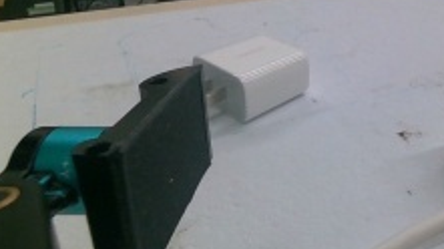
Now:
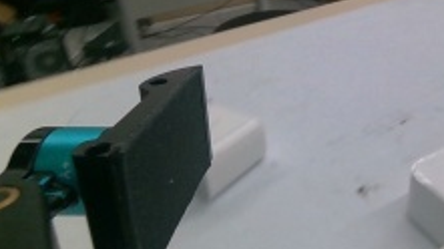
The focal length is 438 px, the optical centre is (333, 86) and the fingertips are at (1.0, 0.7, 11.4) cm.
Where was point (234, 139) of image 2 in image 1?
[279, 65]
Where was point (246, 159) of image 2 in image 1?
[286, 91]
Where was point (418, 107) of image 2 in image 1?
out of view
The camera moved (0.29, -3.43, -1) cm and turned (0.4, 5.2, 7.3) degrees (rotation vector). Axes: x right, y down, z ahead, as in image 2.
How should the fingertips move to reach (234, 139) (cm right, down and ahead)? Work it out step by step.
Same point in image 1: (279, 65)
Lens distortion: small
Without the rotation = (279, 65) rotated by (-0.4, -5.2, -7.3) degrees = (236, 77)
Disparity in y = 77 − 139 = -62 px
Pixels from centre = 77 − 86 = -9 px
Depth = (focal length × move down − pixels from centre × move ahead) ÷ disparity = (438 × (-3.43) − (-9) × (-1)) ÷ (-62) = (-1502.34 − 9) ÷ (-62) = -1511.34 ÷ (-62) = 24.4 cm
Right of the camera = (x − centre x) × depth ÷ focal length = (234 − 333) × 24.4 ÷ 438 = -5.5 cm
Down from the camera = (y − centre y) × depth ÷ focal length = (139 − 86) × 24.4 ÷ 438 = 3.0 cm
Offset = (right, down, depth) − fingertips = (-5.5, 3.0, 24.4) − (1.0, 0.7, 11.4) = (-6.5, 2.3, 13.0) cm
If I closed now, would that point be between the fingertips? no
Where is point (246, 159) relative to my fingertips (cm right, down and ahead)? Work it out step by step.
Same point in image 1: (286, 91)
Lens distortion: small
Without the rotation = (286, 91) rotated by (-0.4, -5.2, -7.3) degrees = (247, 103)
Disparity in y = 103 − 159 = -56 px
Pixels from centre = 103 − 86 = 17 px
Depth = (focal length × move down − pixels from centre × move ahead) ÷ disparity = (438 × (-3.43) − 17 × (-1)) ÷ (-56) = (-1502.34 − (-17)) ÷ (-56) = -1485.34 ÷ (-56) = 26.5 cm
Right of the camera = (x − centre x) × depth ÷ focal length = (246 − 333) × 26.5 ÷ 438 = -5.3 cm
Down from the camera = (y − centre y) × depth ÷ focal length = (159 − 86) × 26.5 ÷ 438 = 4.4 cm
Offset = (right, down, depth) − fingertips = (-5.3, 4.4, 26.5) − (1.0, 0.7, 11.4) = (-6.3, 3.7, 15.1) cm
If I closed now, would that point be between the fingertips? no
